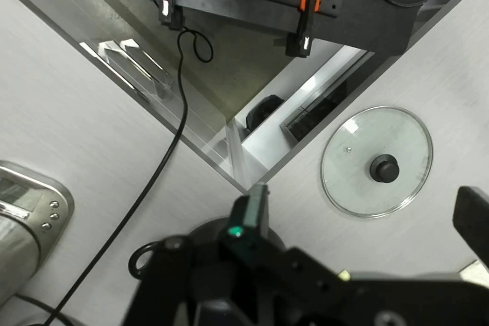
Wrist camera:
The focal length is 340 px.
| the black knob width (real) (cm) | 5.9 |
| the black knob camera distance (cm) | 69.5 |
